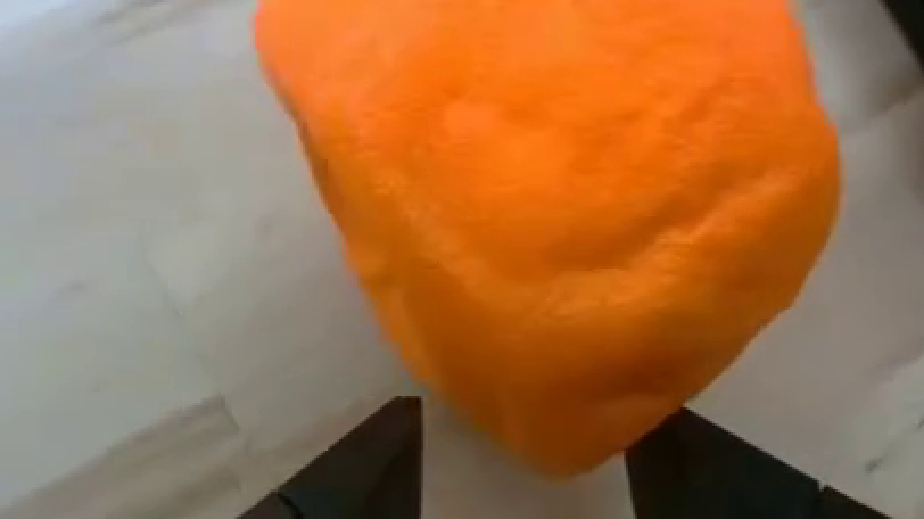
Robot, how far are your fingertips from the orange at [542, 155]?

Approximately 5.1 cm.

